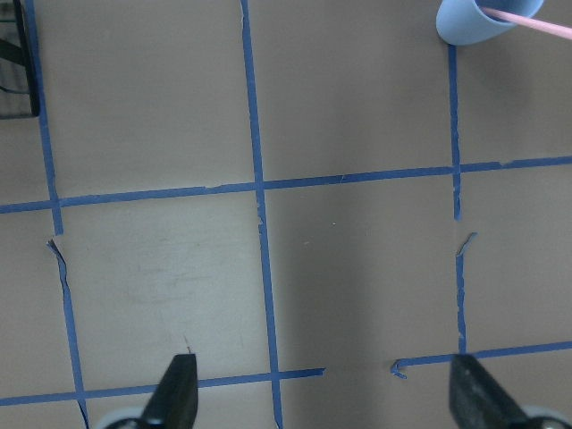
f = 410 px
lateral gap from the jaws to the cup at (x=478, y=20) (cm; count right as positive): 17.1
sensor-to-cup at (x=478, y=20) distance (cm): 39.8
hand-cam up/down offset from the tool axis to the cup at (x=478, y=20) (cm; use signs: + is up): 22.0
